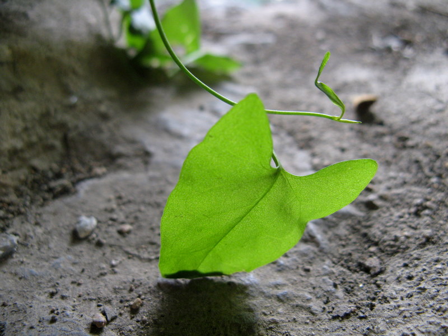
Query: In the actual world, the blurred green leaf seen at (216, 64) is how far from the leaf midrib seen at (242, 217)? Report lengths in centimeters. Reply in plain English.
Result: Estimated: 8.7 centimeters.
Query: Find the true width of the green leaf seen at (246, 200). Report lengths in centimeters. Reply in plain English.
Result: Probably around 2.8 centimeters.
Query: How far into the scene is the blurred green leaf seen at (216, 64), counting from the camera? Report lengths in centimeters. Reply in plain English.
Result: About 18.0 centimeters.
